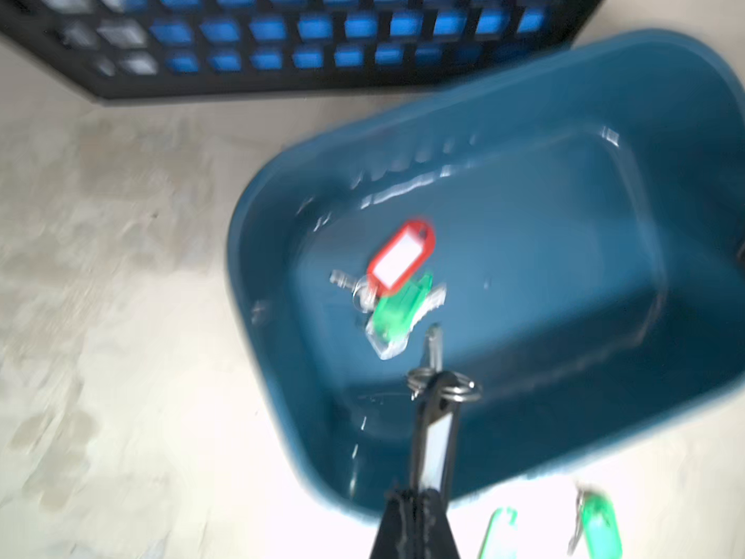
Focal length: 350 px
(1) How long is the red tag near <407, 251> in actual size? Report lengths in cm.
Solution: 4.8 cm.
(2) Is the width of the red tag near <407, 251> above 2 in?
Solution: Nope.
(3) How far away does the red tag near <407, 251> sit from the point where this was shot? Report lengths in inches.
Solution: 8.0 in.
